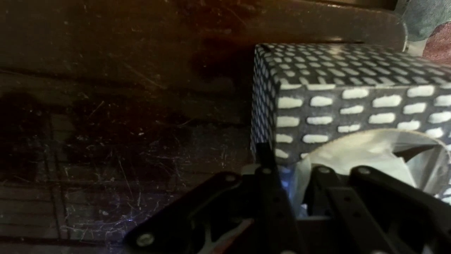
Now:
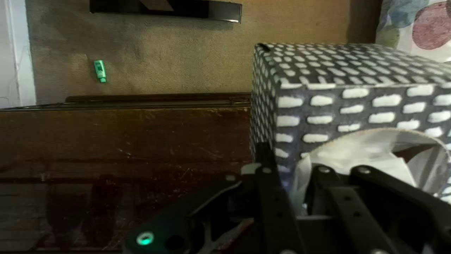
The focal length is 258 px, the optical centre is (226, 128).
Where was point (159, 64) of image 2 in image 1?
out of view
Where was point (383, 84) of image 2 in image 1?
moved
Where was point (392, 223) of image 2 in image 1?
on the gripper
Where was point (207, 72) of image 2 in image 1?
out of view
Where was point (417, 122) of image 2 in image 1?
moved
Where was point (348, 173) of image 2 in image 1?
moved
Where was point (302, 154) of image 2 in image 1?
moved
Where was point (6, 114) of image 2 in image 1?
out of view
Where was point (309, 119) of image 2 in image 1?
moved
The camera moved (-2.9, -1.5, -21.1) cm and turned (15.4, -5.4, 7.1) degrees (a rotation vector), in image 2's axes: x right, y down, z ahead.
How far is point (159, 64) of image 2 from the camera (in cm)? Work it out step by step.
In image 1: out of view, so can't triangulate
Depth ≈ 122.8 cm
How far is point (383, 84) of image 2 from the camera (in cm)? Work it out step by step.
In image 1: it moved, so can't triangulate
Depth ≈ 12.3 cm
